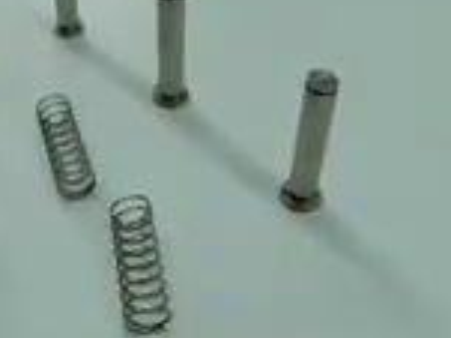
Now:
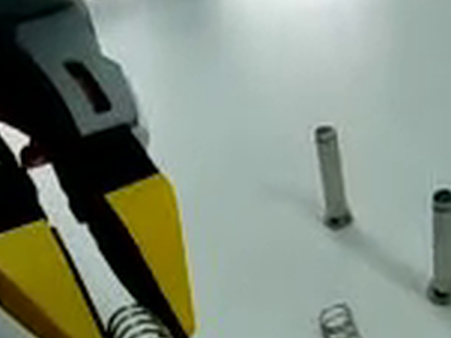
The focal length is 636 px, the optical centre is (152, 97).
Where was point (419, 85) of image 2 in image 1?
out of view
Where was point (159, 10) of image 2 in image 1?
out of view
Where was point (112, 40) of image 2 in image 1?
out of view
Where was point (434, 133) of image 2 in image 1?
out of view
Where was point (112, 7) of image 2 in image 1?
out of view
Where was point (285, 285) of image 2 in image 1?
[10, 84]
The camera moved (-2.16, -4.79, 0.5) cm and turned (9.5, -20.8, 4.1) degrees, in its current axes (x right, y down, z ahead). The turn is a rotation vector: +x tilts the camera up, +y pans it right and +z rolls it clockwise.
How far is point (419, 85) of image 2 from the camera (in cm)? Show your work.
In image 1: out of view, so can't triangulate
Depth by eye: about 43.8 cm
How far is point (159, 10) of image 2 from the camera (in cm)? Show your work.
In image 1: out of view, so can't triangulate
Depth by eye: about 75.1 cm
